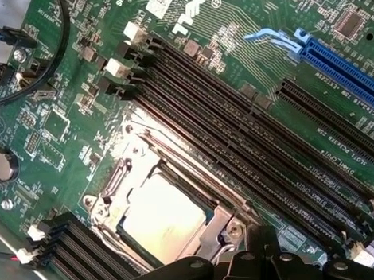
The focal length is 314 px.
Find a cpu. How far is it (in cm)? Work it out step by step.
Location: (161, 218)
Edges: (134, 194), (188, 242)
Apparent span = sqrt((188 - 134)^2 + (242 - 194)^2) = 72 px
True span: about 4.0 cm
Depth = focal length * true span / apparent span = 314 * 4.0 / 72 = 17.4 cm
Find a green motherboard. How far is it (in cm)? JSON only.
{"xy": [241, 10], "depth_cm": 15.1}
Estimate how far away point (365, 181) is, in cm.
14.7
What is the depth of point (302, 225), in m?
0.15
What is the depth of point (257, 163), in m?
0.16
